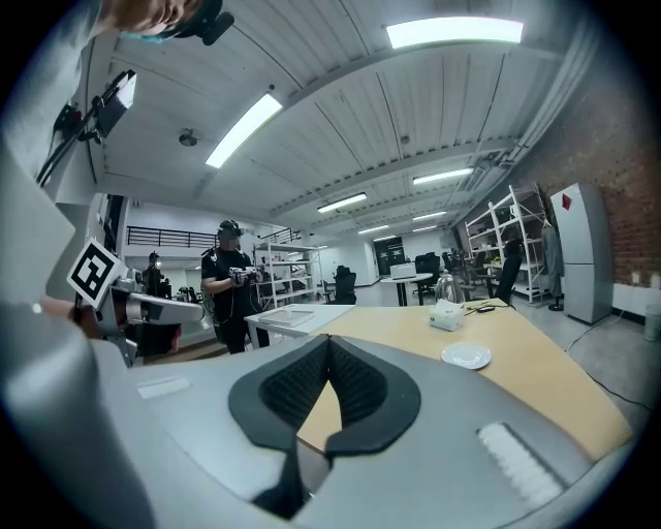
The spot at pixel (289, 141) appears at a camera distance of 182 cm.
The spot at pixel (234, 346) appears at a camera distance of 122 cm.
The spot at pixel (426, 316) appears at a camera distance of 74 cm.
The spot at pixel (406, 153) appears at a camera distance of 226 cm.
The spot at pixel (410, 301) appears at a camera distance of 366 cm.
